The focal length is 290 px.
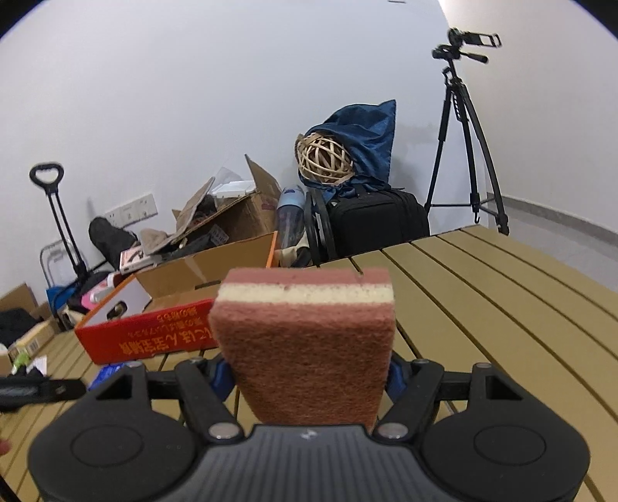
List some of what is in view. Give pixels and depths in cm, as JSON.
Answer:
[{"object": "red box", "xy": [154, 336], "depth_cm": 33.8}, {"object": "brown scouring sponge", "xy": [309, 347], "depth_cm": 9.8}, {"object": "wicker ball", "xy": [324, 158], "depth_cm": 86.8}, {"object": "tripod", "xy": [469, 145], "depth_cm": 77.5}]

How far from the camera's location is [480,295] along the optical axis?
1.031 feet

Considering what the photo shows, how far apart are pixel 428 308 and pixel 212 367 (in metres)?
0.282

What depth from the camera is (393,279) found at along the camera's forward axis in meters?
0.409

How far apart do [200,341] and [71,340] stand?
45.9 cm

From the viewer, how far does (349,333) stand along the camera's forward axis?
9.3 centimetres

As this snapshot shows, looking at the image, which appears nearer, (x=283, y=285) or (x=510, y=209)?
(x=283, y=285)

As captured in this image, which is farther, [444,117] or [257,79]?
[257,79]

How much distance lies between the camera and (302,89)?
0.914 meters

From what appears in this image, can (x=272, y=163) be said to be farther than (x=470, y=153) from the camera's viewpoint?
Yes

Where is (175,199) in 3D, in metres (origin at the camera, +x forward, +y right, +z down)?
(1.021, -0.534, -0.312)

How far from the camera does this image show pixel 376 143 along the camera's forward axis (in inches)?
32.10

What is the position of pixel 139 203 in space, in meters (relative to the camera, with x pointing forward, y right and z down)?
(1.002, -0.702, -0.306)

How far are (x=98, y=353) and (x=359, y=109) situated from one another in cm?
94.8

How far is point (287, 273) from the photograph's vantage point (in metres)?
0.111

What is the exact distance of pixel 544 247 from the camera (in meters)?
1.596

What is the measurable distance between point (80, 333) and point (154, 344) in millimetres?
145

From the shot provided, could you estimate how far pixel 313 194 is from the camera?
2.451 ft
